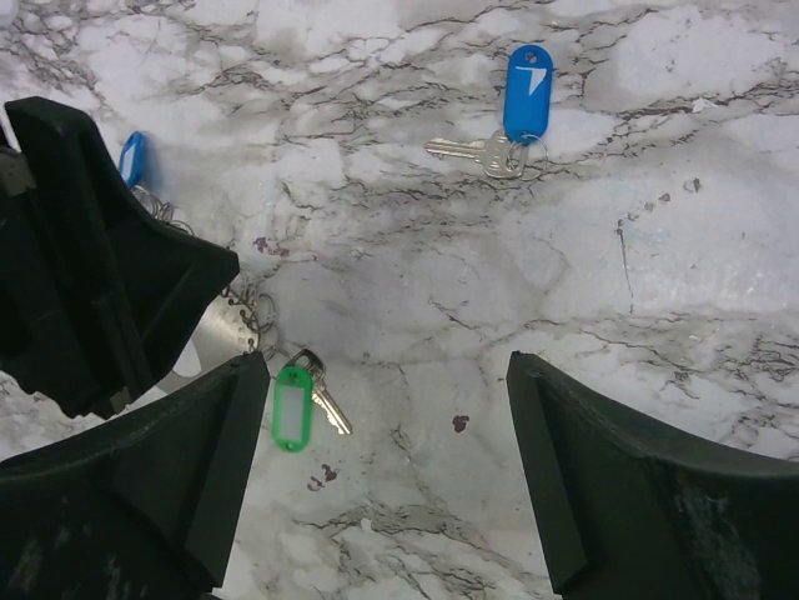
If the green-tagged key at pixel (295, 384) and the blue key at pixel (528, 93) swapped places, which way would the green-tagged key at pixel (295, 384) have to move across the image, right or left? Return JSON.
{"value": "right"}

Looking from the camera, should the label 'the green-tagged key at pixel (295, 384) is on the right of the blue key at pixel (528, 93)' be rejected? Return JSON.
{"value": "yes"}

Turn the image a quarter turn counterclockwise. Which of the blue key at pixel (528, 93) or the green-tagged key at pixel (295, 384) would then be further right? Return JSON.
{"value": "the green-tagged key"}

